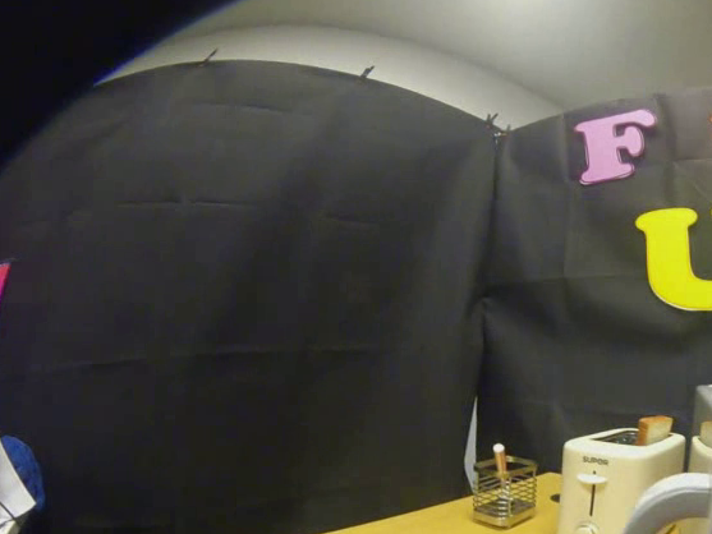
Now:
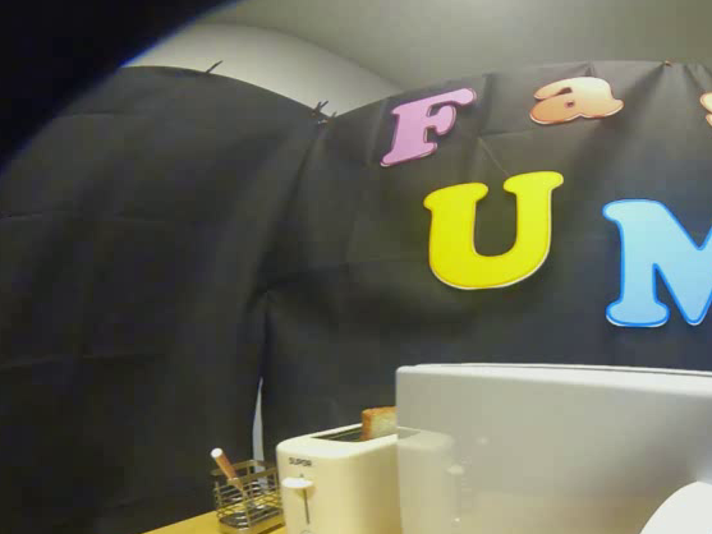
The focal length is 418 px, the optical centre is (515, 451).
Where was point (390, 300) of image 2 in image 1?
[610, 316]
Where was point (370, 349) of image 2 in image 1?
[593, 360]
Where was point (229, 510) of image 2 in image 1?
[486, 499]
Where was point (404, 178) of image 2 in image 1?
[608, 197]
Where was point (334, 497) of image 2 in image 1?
[624, 493]
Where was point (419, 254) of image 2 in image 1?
[638, 274]
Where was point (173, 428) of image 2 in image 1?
[395, 421]
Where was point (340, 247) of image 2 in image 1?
[557, 261]
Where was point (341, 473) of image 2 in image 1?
[637, 472]
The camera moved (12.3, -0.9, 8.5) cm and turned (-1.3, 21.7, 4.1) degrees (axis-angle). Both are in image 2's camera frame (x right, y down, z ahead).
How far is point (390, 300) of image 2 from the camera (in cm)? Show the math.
Same point in image 1: (610, 316)
Lens distortion: too large to triangulate
Depth ≈ 81.0 cm
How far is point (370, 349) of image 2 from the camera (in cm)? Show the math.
Same point in image 1: (593, 360)
Lens distortion: too large to triangulate
Depth ≈ 83.2 cm
